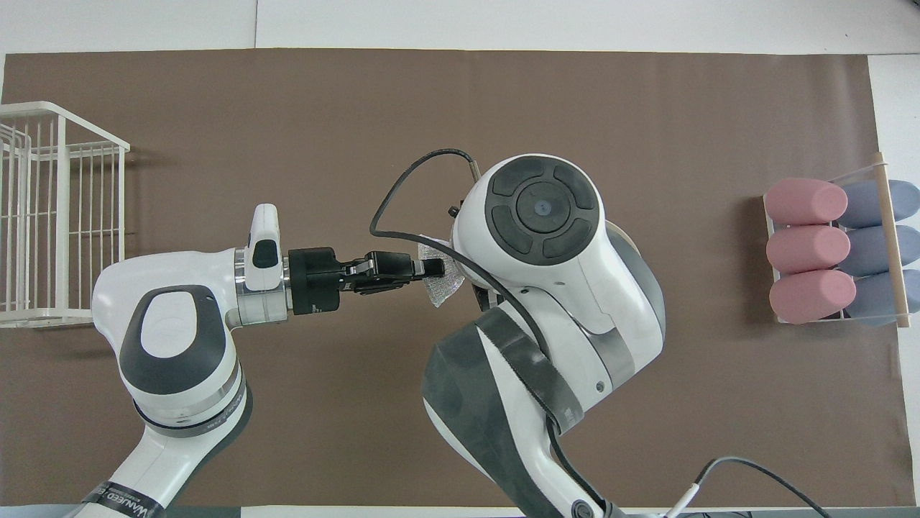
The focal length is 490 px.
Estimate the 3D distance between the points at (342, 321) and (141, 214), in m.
0.406
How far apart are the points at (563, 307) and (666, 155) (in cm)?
66.9
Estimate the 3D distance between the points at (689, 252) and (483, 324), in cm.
64.2
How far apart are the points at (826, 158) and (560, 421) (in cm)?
86.0
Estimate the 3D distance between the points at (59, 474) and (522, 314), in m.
0.912
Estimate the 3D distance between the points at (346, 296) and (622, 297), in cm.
61.5
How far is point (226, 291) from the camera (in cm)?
49.6
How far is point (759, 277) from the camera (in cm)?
85.0
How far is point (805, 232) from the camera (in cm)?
72.7
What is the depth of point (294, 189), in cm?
87.6
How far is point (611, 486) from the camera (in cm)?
81.7
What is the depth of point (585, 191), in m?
0.294
